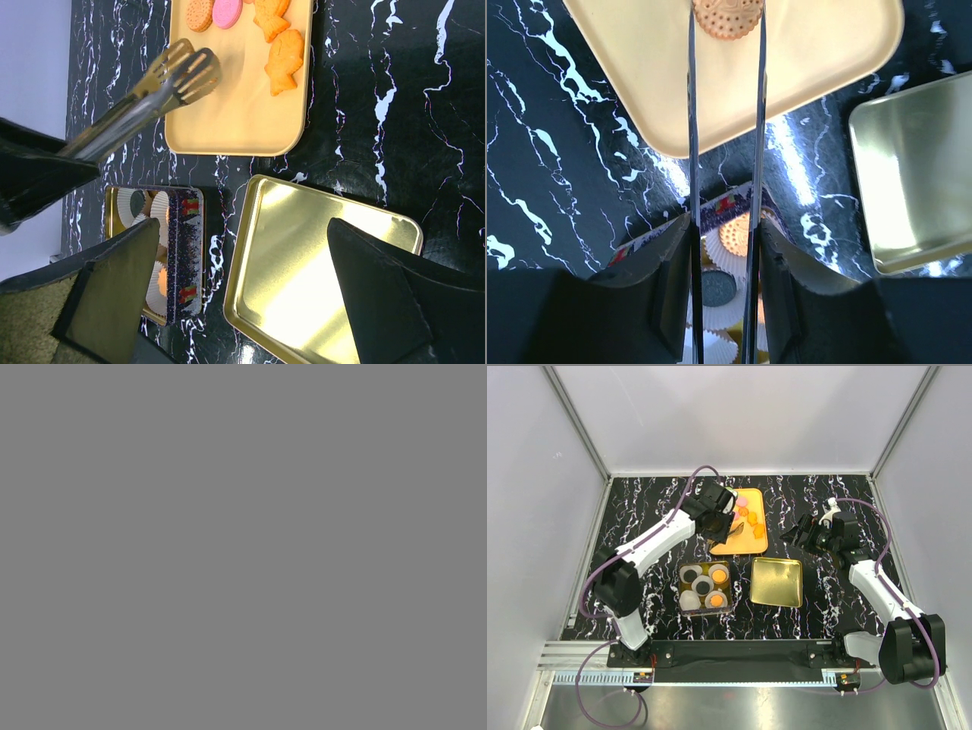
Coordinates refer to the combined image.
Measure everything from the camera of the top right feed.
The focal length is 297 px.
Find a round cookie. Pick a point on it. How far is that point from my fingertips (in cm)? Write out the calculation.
Where the fingertips would meet: pixel (726, 223), depth ≈ 14.9 cm
Round cookie: pixel (726, 16), depth ≈ 21.2 cm
Ahead = object depth - fingertip depth = 21.2 - 14.9 = 6.3 cm
Right of the fingertips ≈ -0.1 cm
Down from the fingertips ≈ -14.0 cm
Straight-line distance = √(ahead² + right² + down²) = √(6.3² + (-0.1)² + (-14.0)²) = 15.4 cm
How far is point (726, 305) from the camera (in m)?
0.300
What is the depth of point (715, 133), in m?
0.255
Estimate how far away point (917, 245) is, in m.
0.304
